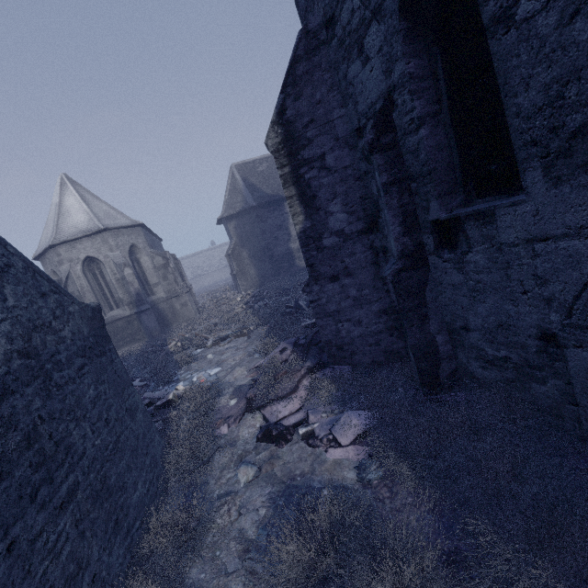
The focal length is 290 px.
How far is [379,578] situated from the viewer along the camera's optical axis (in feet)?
8.30

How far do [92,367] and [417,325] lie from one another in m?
4.81

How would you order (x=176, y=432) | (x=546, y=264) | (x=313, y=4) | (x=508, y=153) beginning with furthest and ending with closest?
(x=176, y=432) → (x=313, y=4) → (x=508, y=153) → (x=546, y=264)

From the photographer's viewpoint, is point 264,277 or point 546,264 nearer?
point 546,264

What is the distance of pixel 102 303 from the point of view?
1817cm

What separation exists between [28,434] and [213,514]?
2486mm

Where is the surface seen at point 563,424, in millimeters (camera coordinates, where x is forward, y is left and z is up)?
(3238, -2970, -1432)

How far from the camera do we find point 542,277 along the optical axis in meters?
2.88

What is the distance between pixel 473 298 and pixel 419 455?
204cm

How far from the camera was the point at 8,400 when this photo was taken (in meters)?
2.70

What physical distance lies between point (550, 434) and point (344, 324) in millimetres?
3290

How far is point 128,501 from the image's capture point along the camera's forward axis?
3.77m

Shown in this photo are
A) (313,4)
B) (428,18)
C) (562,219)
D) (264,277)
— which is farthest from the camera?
(264,277)

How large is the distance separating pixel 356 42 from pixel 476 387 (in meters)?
4.89

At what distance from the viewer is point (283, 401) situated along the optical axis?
548 centimetres

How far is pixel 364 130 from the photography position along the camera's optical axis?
4.44 meters

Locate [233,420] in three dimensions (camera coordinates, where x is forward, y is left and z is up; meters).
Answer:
(6.03, 1.23, -2.59)

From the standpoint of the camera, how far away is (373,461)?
3.85 m

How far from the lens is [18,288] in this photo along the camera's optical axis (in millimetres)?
3371

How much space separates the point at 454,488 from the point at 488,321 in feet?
6.35

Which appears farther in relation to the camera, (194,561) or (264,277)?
(264,277)

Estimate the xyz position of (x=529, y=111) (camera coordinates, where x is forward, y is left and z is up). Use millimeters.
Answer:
(2480, -1988, 1539)

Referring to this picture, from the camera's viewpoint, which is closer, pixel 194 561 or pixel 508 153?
pixel 508 153
